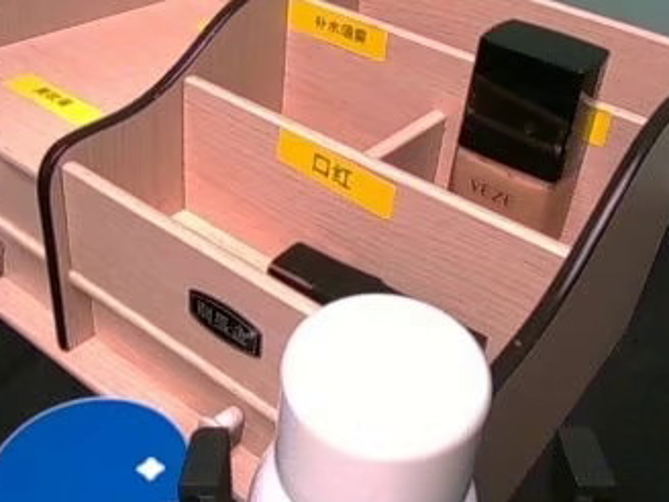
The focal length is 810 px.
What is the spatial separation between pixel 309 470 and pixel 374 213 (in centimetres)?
14.7

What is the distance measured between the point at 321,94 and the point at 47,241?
0.126 meters

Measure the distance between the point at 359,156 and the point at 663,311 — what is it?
19.8 centimetres

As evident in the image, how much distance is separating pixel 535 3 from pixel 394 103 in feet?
0.234

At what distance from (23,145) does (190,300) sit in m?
0.094

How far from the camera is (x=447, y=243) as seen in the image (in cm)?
25.3

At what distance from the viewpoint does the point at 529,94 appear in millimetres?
247

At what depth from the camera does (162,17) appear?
1.322 ft

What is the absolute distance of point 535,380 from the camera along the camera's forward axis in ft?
0.747

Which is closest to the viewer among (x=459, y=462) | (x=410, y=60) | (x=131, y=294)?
(x=459, y=462)

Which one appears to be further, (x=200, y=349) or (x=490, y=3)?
(x=490, y=3)

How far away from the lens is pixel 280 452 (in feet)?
0.462

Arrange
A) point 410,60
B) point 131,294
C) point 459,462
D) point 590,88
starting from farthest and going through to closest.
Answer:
1. point 410,60
2. point 131,294
3. point 590,88
4. point 459,462

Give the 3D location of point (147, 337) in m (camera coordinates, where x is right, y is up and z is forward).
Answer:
(-0.066, -0.030, 0.290)

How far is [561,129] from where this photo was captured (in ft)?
0.811

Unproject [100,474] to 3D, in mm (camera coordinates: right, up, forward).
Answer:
(-62, -59, 218)

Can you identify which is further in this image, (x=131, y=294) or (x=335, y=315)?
(x=131, y=294)

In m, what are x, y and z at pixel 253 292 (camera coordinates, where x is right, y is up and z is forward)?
(-0.023, -0.012, 0.233)

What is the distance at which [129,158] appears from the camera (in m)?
0.295

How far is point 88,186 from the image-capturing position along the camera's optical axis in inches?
10.46

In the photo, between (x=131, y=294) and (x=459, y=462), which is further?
(x=131, y=294)

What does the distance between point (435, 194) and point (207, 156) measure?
4.00 inches

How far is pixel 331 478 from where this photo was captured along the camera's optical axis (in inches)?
4.96
